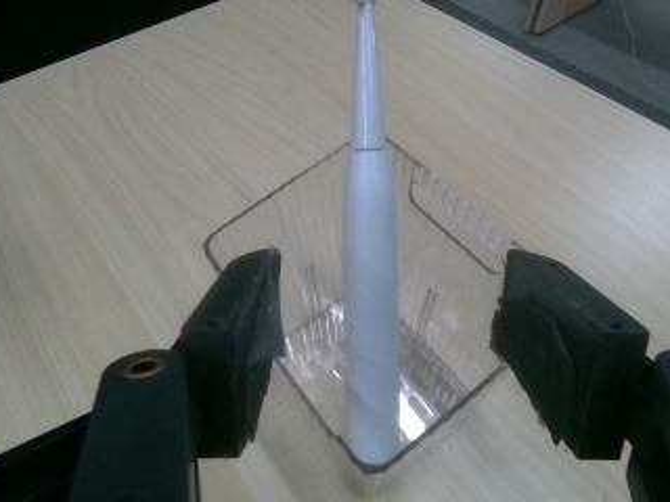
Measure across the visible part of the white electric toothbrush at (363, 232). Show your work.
Real size ≈ 2.1 cm
Edge pixels: (344, 232), (396, 232)
Size in the image = 396 − 344 = 52 px
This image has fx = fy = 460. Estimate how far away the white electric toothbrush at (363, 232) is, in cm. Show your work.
Depth = focal length × real size / size in the image = 460 × 2.1 / 52 = 18.6 cm
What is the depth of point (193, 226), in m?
0.318
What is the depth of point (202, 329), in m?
0.069
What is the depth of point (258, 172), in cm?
34.8
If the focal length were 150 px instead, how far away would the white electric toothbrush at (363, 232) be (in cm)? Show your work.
Depth = focal length × real size / size in the image = 150 × 2.1 / 52 = 6.1 cm
